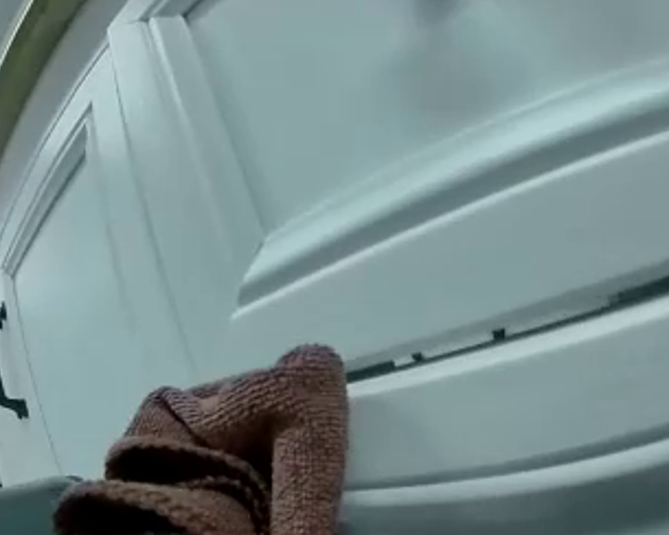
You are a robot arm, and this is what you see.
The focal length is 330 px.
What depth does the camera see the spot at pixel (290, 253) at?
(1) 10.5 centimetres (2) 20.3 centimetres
1

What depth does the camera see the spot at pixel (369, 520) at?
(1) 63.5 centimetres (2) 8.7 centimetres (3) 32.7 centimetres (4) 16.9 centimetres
2

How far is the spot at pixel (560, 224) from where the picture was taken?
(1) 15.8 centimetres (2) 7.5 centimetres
2

